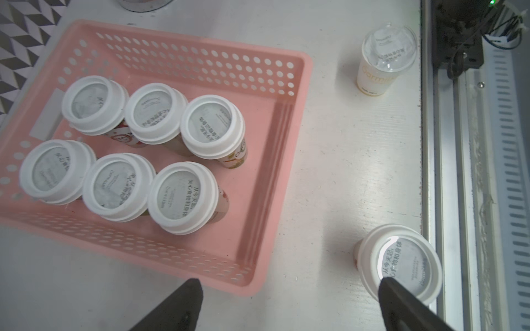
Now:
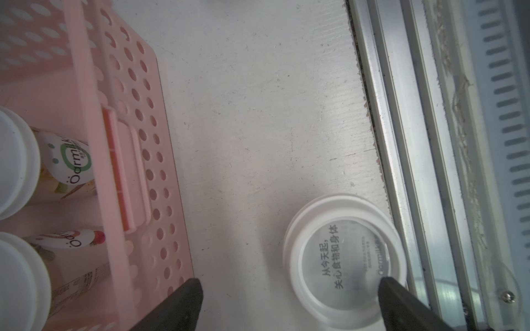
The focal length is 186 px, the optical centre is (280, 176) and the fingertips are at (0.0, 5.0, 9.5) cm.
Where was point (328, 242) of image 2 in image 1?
[393, 250]
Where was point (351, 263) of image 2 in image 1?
[403, 270]
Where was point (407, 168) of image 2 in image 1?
[440, 241]
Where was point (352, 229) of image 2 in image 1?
[411, 249]
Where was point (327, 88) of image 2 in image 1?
[398, 167]
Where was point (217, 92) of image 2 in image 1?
[327, 141]
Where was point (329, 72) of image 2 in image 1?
[401, 158]
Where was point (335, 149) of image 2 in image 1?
[393, 206]
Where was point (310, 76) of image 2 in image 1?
[388, 156]
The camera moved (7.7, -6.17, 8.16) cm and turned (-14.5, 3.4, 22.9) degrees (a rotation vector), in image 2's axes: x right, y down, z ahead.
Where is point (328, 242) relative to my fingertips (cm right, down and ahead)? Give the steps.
In image 1: (393, 250)
Lens distortion: small
Without the rotation = (393, 250) rotated by (14.5, -3.4, -22.9) degrees = (384, 156)
Shift in y = 156 − 242 = -86 px
Pixels from centre = 156 − 176 = -20 px
Depth = (focal length × move down − pixels from centre × move ahead) / shift = (186 × (-6.17) − (-20) × 8.16) / (-86) = (-1147.62 − (-163.2)) / (-86) = -984.42 / (-86) = 11.4 cm
Right of the camera ≈ 3.0 cm
Down from the camera ≈ 3.8 cm
From the fingertips = (right, down, depth) − fingertips = (3.0, 3.8, 11.4) − (0.0, 5.0, 9.5) = (3.0, -1.2, 1.9) cm
Between the fingers? no
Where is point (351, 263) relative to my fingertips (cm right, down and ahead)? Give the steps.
In image 1: (403, 270)
Lens distortion: small
Without the rotation = (403, 270) rotated by (14.5, -3.4, -22.9) degrees = (397, 169)
Shift in y = 169 − 263 = -94 px
Pixels from centre = 169 − 176 = -7 px
Depth = (focal length × move down − pixels from centre × move ahead) / shift = (186 × (-6.17) − (-7) × 8.16) / (-94) = (-1147.62 − (-57.12)) / (-94) = -1090.5 / (-94) = 11.6 cm
Right of the camera ≈ 4.4 cm
Down from the camera ≈ 5.0 cm
From the fingertips = (right, down, depth) − fingertips = (4.4, 5.0, 11.6) − (0.0, 5.0, 9.5) = (4.4, 0.0, 2.1) cm
Between the fingers? no
